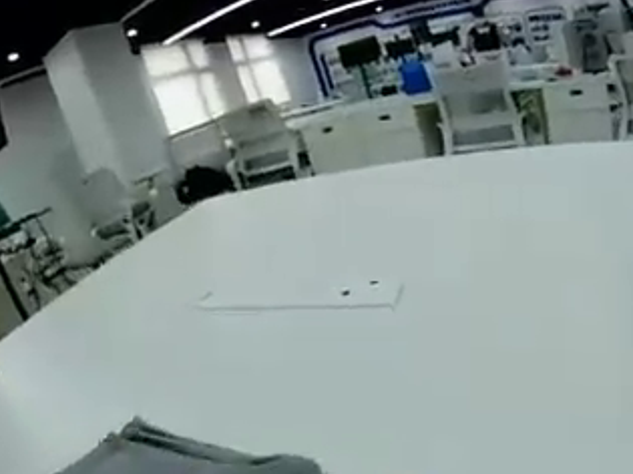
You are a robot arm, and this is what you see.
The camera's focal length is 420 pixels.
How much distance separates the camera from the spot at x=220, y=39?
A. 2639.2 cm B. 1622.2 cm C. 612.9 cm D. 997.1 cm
C. 612.9 cm
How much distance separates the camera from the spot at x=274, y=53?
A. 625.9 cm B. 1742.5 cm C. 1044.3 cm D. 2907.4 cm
A. 625.9 cm
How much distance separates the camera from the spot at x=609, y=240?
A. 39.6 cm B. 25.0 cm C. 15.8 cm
A. 39.6 cm
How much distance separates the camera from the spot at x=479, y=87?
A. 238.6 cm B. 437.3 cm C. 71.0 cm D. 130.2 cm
A. 238.6 cm
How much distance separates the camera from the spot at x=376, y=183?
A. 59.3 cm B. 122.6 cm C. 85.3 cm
C. 85.3 cm
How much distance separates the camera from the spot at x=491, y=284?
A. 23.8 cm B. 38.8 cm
B. 38.8 cm
